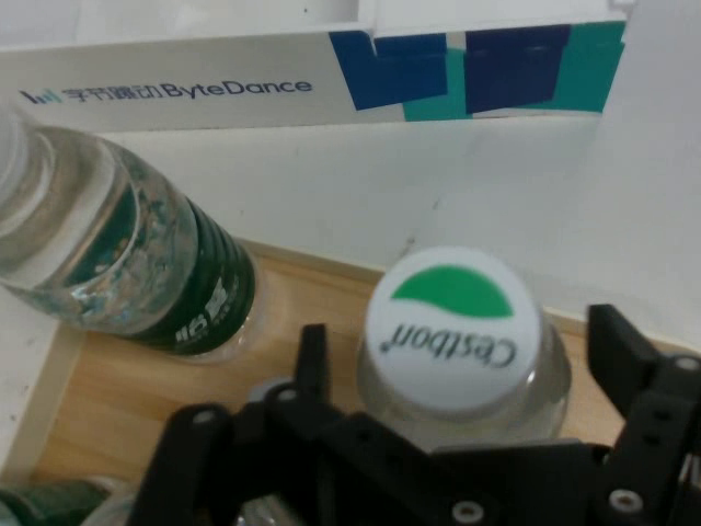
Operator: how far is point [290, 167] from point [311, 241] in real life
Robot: It comes to 1.7 inches.
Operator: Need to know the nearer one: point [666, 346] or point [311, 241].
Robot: Point [666, 346], it seems.
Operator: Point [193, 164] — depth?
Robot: I'd estimate 14.4 inches.
